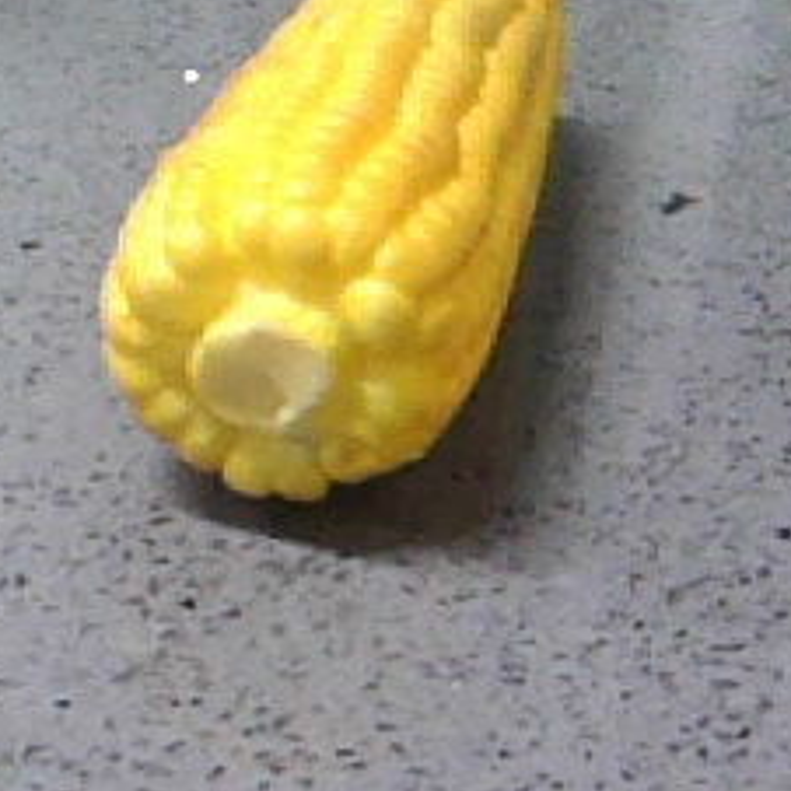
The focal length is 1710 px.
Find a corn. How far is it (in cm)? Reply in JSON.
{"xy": [309, 278], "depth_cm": 20.3}
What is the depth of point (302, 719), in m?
0.198
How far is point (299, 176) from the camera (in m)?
0.206
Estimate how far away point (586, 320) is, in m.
0.284
